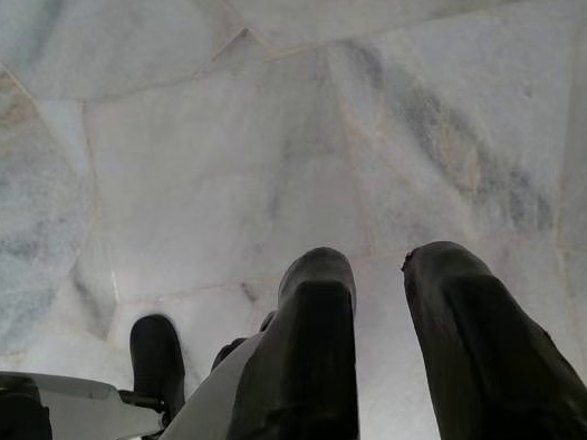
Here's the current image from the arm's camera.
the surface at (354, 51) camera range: 66 centimetres
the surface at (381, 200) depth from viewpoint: 64 centimetres
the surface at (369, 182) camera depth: 65 centimetres
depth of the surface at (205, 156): 68 centimetres
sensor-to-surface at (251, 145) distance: 67 centimetres
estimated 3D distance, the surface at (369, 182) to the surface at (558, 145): 27 centimetres
